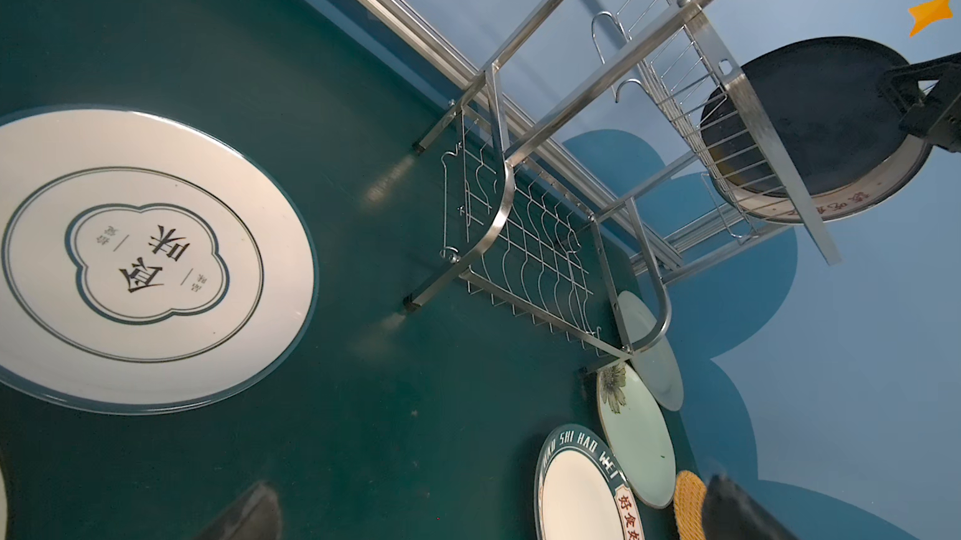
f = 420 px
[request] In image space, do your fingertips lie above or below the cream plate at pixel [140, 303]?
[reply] Below.
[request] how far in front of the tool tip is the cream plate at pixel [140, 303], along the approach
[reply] 15.0 centimetres.
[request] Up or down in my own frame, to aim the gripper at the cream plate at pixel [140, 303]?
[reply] Down.
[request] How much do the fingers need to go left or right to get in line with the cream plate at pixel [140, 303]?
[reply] 21.3 centimetres to the left.
